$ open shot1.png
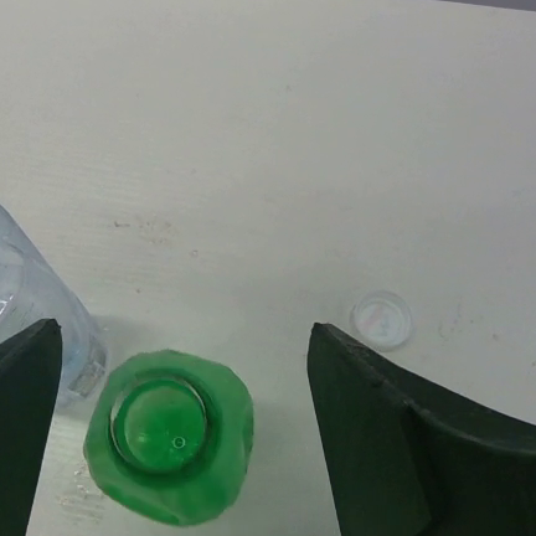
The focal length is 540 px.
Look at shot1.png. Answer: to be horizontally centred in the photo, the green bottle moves right.
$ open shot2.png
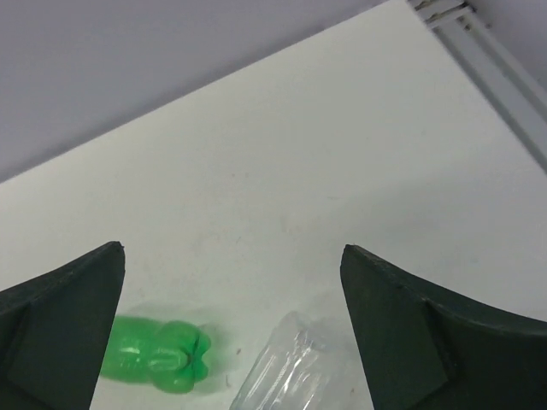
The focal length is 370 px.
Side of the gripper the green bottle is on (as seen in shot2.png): left
